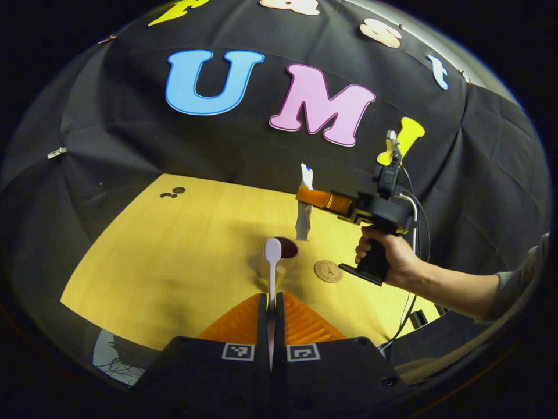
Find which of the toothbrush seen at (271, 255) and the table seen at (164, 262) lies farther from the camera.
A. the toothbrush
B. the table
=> B
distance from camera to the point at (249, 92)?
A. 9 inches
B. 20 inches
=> B
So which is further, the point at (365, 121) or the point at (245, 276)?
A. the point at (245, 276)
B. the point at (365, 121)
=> B
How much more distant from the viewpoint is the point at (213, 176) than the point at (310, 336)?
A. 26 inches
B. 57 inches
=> A
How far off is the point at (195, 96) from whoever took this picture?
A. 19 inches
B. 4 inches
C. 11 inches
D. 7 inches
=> A
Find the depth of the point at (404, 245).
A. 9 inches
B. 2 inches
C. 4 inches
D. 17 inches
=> A
